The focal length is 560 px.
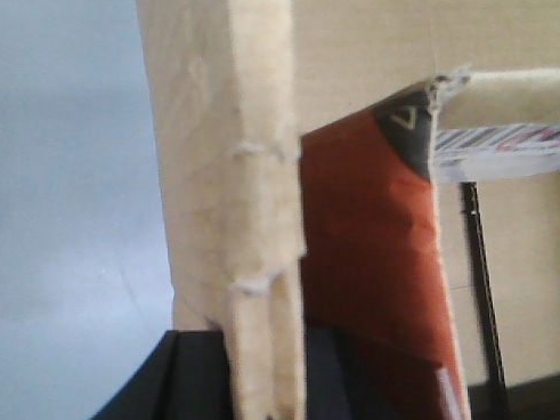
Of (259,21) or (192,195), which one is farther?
(192,195)

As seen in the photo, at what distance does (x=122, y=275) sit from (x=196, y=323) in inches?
43.37

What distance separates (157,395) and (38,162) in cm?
111.2

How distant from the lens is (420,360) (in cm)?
12.4

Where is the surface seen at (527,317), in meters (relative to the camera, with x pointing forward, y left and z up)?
(0.316, -0.133, -0.058)

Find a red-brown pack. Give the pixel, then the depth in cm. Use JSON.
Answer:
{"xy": [371, 287], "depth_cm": 13.6}

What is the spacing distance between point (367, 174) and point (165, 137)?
7.5 cm

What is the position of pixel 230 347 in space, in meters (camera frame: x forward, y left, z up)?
(0.091, 0.008, -0.022)

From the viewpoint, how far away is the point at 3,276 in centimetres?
107.5

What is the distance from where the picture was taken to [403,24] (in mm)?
302

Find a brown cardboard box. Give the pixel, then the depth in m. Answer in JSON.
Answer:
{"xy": [224, 127], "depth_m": 0.093}

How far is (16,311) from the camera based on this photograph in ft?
3.551

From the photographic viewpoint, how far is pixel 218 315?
0.103 metres

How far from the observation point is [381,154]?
13.3 cm

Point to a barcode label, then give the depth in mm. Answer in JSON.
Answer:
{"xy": [533, 144], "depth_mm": 218}

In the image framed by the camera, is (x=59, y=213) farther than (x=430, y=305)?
Yes

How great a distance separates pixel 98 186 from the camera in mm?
1151

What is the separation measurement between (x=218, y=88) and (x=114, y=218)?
1.135m

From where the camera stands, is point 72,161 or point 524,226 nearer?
point 524,226

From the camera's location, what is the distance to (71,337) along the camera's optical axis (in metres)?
1.081
